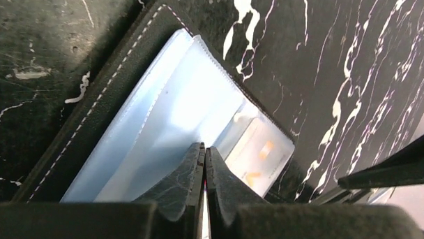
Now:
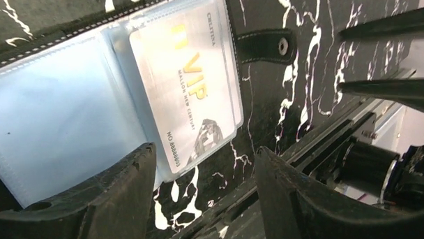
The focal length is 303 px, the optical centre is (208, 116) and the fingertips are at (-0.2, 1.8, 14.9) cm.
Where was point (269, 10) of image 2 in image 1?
[334, 76]
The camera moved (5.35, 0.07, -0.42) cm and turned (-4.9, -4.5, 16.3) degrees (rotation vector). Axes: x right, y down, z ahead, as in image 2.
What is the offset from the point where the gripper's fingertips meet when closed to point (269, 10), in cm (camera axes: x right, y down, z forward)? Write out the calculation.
In image 1: (334, 76)
Lens distortion: small
Without the rotation = (334, 76) rotated by (4.9, 4.5, -16.3) degrees = (344, 8)
Disparity in x = 344 - 269 = 75 px
Pixels from centre = 344 - 208 = 136 px
Depth = (focal length * move right - pixels from centre * move ahead) / disparity = (303 * 5.35 - 136 * (-0.42)) / 75 = (1621.05 - (-57.12)) / 75 = 1678.17 / 75 = 22.4 cm
Right of the camera = (x - centre x) * depth / focal length = (269 - 208) * 22.4 / 303 = 4.5 cm
Down from the camera = (y - centre y) * depth / focal length = (10 - 116) * 22.4 / 303 = -7.8 cm
From the fingertips = (right, down, depth) - fingertips = (4.5, -7.8, 22.4) - (-0.2, 1.8, 14.9) = (4.7, -9.6, 7.5) cm
Between the fingers? no
